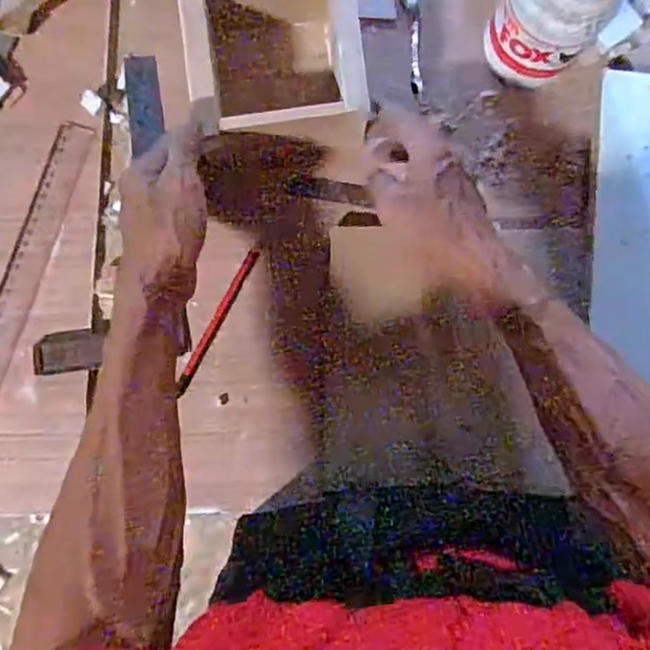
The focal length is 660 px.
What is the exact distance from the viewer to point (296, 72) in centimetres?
52.4

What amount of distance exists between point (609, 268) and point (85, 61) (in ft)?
1.512

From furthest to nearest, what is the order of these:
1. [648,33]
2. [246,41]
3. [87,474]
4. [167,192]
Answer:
[648,33]
[246,41]
[167,192]
[87,474]

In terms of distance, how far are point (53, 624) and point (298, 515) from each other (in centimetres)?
19.3

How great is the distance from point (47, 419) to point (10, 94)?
0.265 metres

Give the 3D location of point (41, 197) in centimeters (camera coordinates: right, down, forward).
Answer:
(-22.9, -10.5, 54.0)

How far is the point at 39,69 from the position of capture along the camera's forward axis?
53.9cm

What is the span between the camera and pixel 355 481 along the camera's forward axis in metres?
0.482

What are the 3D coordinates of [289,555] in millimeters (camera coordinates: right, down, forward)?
(-24, 160, 489)

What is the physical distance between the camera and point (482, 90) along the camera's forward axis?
540 mm

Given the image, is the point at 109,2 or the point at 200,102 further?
the point at 109,2

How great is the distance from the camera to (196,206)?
0.423m

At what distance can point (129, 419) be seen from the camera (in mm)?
383

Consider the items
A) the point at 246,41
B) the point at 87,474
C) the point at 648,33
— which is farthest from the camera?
the point at 648,33

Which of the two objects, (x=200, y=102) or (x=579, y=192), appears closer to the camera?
(x=200, y=102)

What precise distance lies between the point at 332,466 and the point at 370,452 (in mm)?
34

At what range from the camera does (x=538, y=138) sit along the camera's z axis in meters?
0.536

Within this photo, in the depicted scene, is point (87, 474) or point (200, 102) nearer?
point (87, 474)

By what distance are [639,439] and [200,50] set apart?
377mm

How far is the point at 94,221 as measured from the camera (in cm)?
54.2

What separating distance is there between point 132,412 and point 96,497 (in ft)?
0.152

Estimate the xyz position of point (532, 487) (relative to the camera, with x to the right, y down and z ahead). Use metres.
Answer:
(0.122, 0.093, 0.392)

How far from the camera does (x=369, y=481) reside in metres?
0.474
